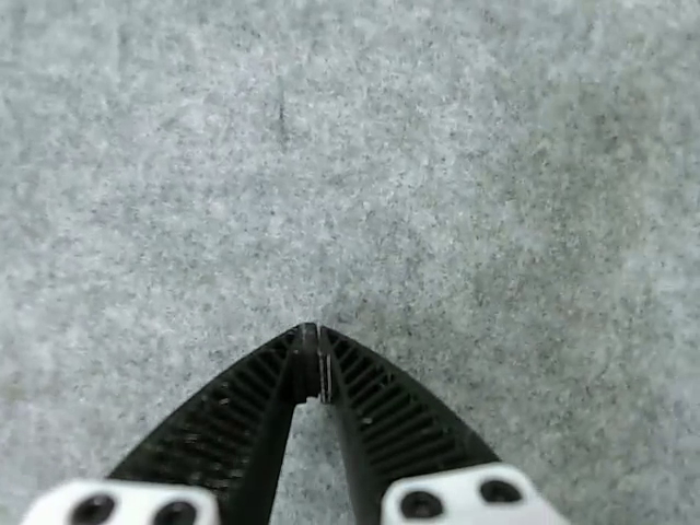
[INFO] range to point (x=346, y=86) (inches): 5.9
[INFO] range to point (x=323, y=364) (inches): 4.7
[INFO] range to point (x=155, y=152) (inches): 5.7
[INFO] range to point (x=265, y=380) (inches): 4.3
